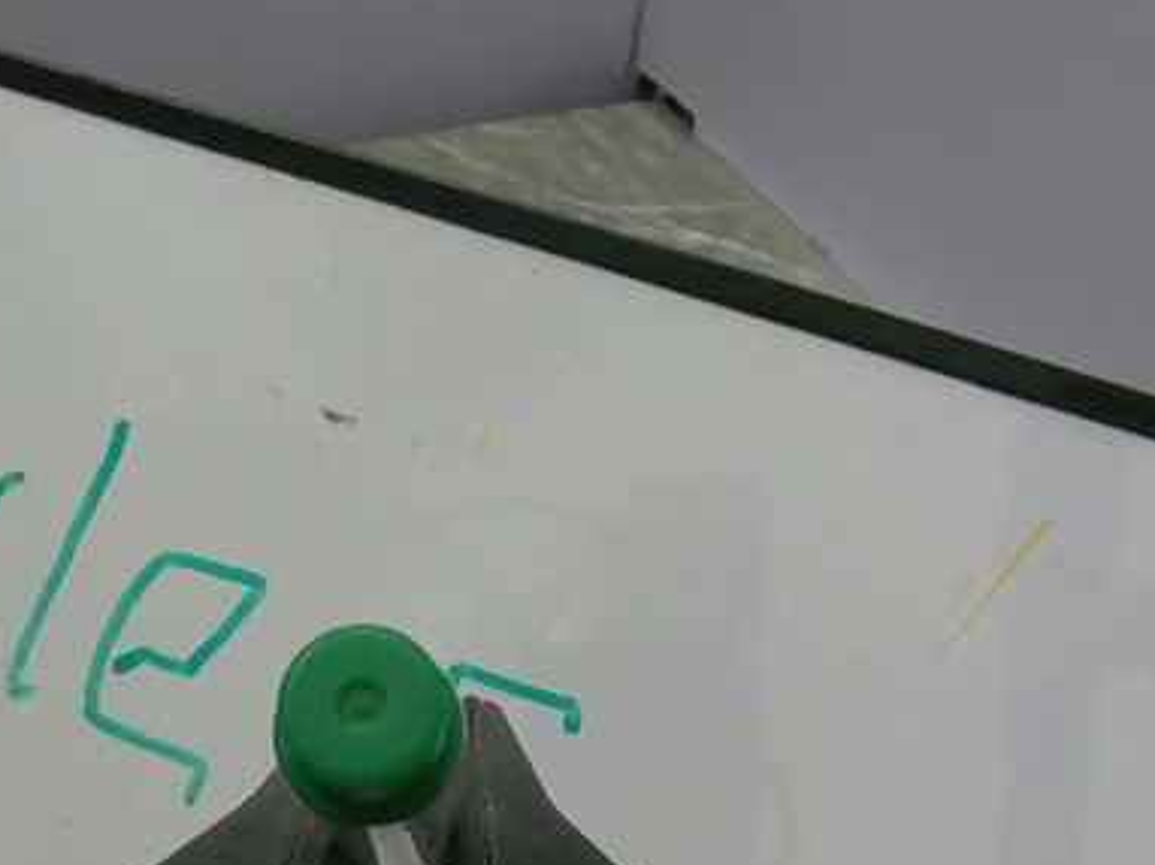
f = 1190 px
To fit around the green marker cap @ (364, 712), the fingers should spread 0.015 m.
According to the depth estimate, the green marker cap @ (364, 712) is 0.093 m from the camera.
